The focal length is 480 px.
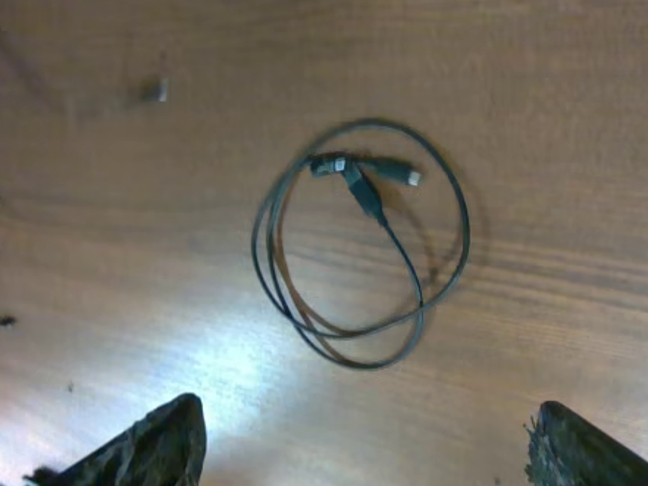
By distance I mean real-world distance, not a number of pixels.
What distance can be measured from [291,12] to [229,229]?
17.8 cm

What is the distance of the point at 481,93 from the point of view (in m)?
0.287

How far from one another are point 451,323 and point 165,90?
31.2 cm

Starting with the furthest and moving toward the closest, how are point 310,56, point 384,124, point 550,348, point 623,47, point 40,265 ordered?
1. point 40,265
2. point 310,56
3. point 384,124
4. point 550,348
5. point 623,47

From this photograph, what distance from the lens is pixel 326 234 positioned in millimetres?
363

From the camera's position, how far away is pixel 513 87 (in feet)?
0.907

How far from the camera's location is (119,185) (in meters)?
0.479

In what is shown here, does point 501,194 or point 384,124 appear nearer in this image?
point 501,194

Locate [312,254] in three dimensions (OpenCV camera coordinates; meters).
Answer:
(-0.008, 0.009, 0.372)

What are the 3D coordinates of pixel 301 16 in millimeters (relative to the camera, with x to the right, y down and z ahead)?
(-15, -163, 347)

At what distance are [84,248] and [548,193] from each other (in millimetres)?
459

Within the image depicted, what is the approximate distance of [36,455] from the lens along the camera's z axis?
2.138ft

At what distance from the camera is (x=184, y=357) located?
18.50 inches

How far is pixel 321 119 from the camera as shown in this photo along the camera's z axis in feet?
1.149

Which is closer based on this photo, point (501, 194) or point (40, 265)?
point (501, 194)

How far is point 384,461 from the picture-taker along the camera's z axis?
14.44 inches

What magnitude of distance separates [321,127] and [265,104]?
54 millimetres

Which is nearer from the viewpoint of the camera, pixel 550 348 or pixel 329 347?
pixel 550 348

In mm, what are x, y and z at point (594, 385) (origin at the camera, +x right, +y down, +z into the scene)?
(166, 88, 276)

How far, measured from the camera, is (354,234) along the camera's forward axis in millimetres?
349

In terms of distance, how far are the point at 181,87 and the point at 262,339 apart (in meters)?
0.225

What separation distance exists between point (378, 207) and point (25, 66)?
0.429 m

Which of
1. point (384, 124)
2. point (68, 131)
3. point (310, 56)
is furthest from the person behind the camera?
point (68, 131)
